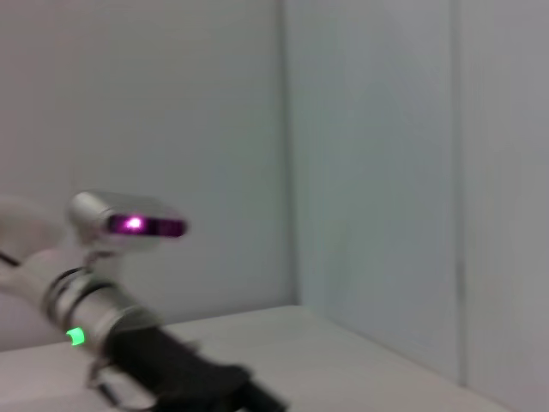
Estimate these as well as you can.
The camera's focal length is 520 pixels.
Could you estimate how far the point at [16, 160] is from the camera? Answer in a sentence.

I'd estimate 29.4 inches.

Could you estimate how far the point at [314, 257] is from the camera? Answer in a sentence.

I'd estimate 35.6 inches.

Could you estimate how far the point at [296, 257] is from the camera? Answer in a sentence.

I'd estimate 37.9 inches.

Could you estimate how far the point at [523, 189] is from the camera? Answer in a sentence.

I'd estimate 20.7 inches.

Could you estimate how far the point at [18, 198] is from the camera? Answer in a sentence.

I'd estimate 29.6 inches.

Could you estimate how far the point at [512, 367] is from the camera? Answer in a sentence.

I'd estimate 22.0 inches.

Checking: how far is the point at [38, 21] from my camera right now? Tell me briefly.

28.9 inches from the camera.

